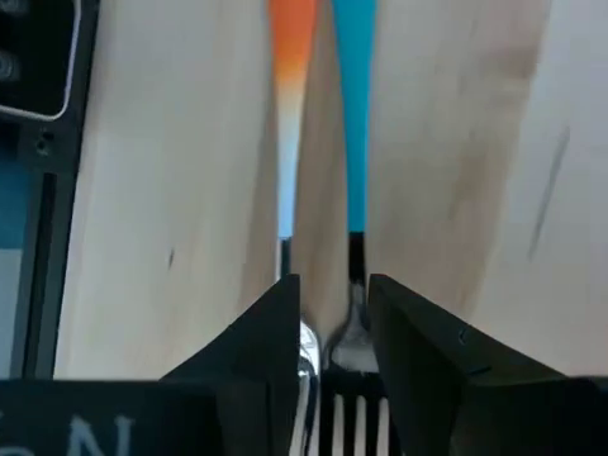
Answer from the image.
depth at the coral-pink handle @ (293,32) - 124 mm
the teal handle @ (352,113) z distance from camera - 121 mm
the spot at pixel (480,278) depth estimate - 117 mm
